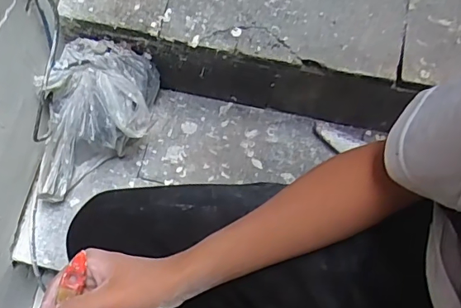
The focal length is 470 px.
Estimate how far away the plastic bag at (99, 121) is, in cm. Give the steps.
Endpoints: (65, 44), (65, 197)
Physical span ≈ 20.7 cm
Span in the image = 197 - 44 = 153 px
Distance = focal length × physical span / span in the image = 470 × 20.7 / 153 = 63.6 cm
